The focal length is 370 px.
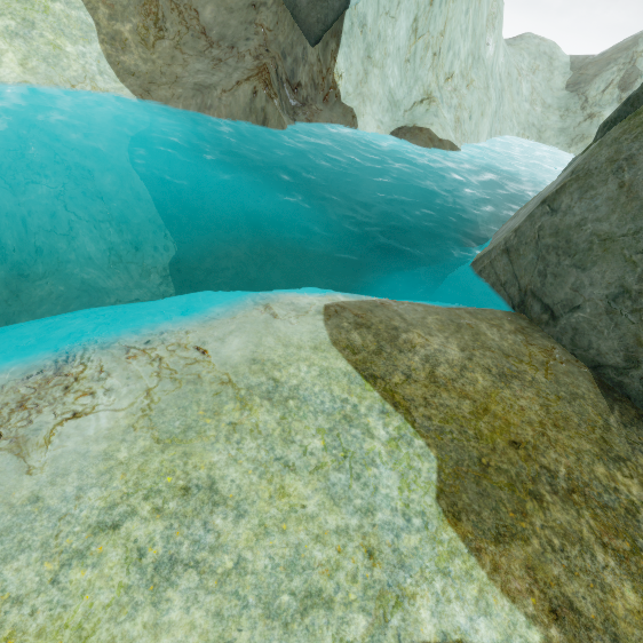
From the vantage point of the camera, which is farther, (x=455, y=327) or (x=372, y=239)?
(x=372, y=239)

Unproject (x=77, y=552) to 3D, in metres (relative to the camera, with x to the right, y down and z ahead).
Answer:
(-2.25, 2.11, 3.47)

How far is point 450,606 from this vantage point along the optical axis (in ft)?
12.9

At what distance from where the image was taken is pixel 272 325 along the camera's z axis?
6.46 m

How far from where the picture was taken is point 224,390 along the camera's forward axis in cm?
514

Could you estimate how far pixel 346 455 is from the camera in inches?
191

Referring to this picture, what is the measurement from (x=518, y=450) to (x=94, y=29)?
1967cm

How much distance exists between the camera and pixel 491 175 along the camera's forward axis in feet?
89.7

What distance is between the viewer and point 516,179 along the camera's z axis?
30954 millimetres

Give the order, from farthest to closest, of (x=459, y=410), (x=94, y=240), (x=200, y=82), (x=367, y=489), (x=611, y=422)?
(x=200, y=82) > (x=94, y=240) > (x=611, y=422) > (x=459, y=410) > (x=367, y=489)

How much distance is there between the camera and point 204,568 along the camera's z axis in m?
3.63

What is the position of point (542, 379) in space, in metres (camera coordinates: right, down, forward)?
(4.20, 1.08, 7.04)

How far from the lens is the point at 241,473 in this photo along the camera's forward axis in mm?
4357

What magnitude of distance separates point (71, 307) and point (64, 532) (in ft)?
32.7

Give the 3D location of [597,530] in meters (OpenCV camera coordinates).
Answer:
(3.65, 2.74, 5.01)

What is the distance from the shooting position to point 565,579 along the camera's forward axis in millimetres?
4439

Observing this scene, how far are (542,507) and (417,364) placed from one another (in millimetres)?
2581

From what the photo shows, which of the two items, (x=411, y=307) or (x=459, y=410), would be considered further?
(x=411, y=307)

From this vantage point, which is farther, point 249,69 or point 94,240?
point 249,69

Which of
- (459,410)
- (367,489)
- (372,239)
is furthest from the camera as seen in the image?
(372,239)

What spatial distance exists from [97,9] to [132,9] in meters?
1.29

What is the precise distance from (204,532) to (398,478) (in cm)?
240

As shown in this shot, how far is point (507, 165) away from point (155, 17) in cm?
2765
